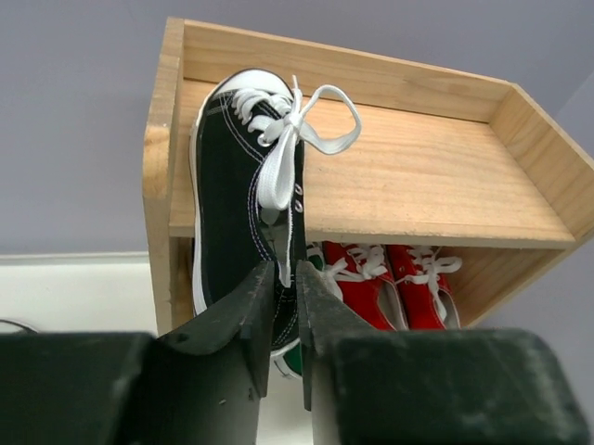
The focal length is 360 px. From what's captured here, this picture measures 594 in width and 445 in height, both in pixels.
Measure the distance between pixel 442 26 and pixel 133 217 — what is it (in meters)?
0.566

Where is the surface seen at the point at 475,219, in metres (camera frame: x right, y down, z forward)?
(0.158, -0.008, 0.324)

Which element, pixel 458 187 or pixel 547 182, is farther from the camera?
pixel 547 182

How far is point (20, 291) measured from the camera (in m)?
0.600

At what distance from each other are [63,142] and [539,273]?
620 mm

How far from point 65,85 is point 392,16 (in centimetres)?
41.8

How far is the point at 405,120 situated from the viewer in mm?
406

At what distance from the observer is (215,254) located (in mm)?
202

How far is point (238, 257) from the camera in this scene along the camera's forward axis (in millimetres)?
194

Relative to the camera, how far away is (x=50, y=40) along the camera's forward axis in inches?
15.84

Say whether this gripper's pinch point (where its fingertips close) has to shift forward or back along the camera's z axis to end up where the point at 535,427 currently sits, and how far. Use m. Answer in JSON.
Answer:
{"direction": "back", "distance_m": 0.114}

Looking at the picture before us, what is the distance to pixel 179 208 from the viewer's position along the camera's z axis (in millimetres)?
251

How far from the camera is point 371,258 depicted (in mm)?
444

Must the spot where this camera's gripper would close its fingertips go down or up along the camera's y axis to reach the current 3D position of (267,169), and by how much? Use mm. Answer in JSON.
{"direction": "up", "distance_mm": 46}

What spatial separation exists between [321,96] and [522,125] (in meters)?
0.230

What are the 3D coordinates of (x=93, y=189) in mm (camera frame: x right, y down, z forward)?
(-327, -60, 570)

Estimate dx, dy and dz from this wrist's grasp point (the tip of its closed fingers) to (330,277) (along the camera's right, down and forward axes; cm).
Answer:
(3.9, 3.7, 23.9)

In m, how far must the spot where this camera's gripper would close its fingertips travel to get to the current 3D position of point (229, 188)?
0.081

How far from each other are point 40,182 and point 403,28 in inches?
22.20

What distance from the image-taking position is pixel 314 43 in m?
0.358

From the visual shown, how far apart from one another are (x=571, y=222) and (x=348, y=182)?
0.740 ft

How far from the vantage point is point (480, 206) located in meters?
0.339

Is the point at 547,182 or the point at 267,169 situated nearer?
the point at 267,169

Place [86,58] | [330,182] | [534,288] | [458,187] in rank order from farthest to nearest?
[534,288] > [86,58] > [458,187] > [330,182]

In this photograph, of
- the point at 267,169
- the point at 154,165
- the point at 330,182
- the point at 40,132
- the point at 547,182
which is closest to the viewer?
the point at 267,169

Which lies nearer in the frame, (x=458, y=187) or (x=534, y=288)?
(x=458, y=187)

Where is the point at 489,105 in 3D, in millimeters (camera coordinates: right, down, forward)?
(228, -147, 432)
